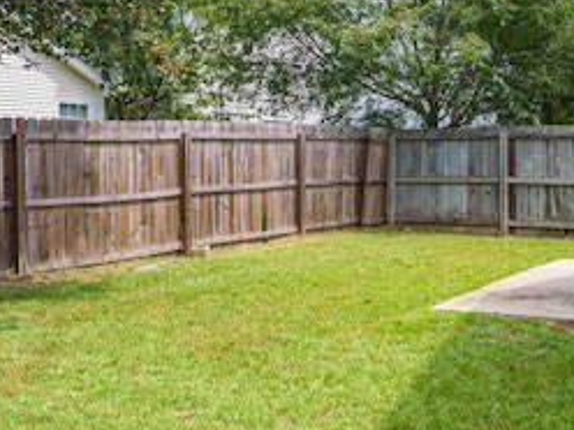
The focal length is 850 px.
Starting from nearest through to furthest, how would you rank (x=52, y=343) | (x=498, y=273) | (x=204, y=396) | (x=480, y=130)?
(x=204, y=396), (x=52, y=343), (x=498, y=273), (x=480, y=130)

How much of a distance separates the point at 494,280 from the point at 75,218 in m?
4.24

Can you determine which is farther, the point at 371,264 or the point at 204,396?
the point at 371,264

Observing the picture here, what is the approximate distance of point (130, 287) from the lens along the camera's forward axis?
771 cm

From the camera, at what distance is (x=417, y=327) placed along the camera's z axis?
18.1 ft

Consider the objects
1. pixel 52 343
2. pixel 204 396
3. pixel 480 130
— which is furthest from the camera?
pixel 480 130

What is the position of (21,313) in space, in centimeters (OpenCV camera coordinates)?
(-199, 73, 660)

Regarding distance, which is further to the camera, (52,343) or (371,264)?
(371,264)

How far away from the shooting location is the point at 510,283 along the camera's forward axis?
7045 millimetres

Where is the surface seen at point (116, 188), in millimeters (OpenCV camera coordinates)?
(-1798, -294, 9177)

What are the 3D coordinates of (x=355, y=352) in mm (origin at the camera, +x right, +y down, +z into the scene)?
(408, 805, 5019)

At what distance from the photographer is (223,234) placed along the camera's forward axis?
34.6ft

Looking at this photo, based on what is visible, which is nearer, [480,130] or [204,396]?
[204,396]

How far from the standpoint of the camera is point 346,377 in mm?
4502

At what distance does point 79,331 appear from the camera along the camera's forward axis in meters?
5.89

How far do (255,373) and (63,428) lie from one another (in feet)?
3.78

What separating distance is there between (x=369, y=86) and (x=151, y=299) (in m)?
8.38

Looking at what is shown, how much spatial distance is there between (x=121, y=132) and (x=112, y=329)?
3.69 m

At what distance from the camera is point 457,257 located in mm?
9510

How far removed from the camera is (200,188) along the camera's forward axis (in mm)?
10158

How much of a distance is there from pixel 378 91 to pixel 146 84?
12.9ft

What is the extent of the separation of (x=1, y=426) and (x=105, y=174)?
5.29m

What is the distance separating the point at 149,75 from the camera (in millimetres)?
11241
